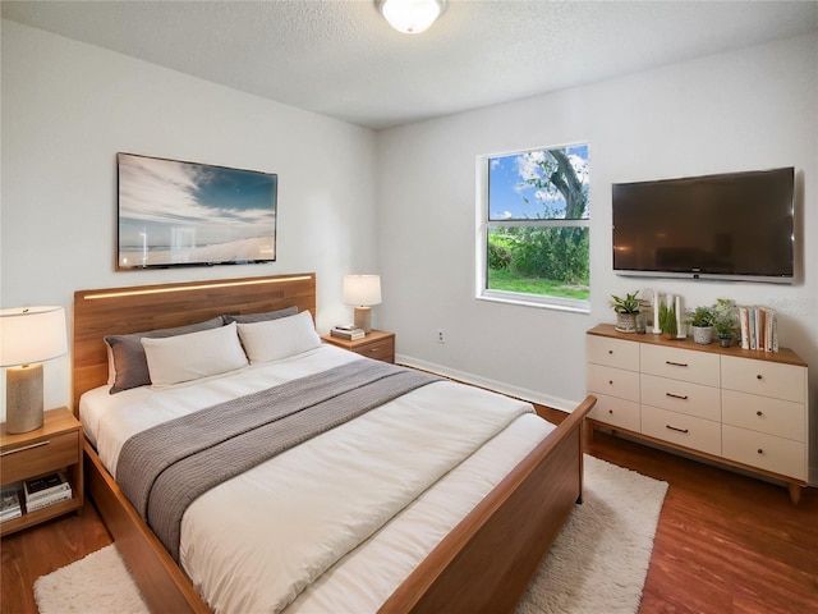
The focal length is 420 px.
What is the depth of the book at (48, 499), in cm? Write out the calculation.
Edge pixels: (25, 506), (72, 495)
True span ≈ 24.5 cm
Apparent span = √((72 - 25)² + (506 - 495)²) = 48 px
Distance from the camera = focal length · true span / apparent span = 420 · 24.5 / 48 = 214.4 cm
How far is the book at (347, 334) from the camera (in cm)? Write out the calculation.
Edge pixels: (329, 333), (365, 333)
True span ≈ 32.6 cm
Apparent span = 365 - 329 = 36 px
Distance from the camera = focal length · true span / apparent span = 420 · 32.6 / 36 = 380.3 cm
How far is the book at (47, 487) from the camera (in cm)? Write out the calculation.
Edge pixels: (23, 491), (70, 486)
True span ≈ 24.6 cm
Apparent span = √((70 - 23)² + (491 - 486)²) = 47 px
Distance from the camera = focal length · true span / apparent span = 420 · 24.6 / 47 = 219.8 cm
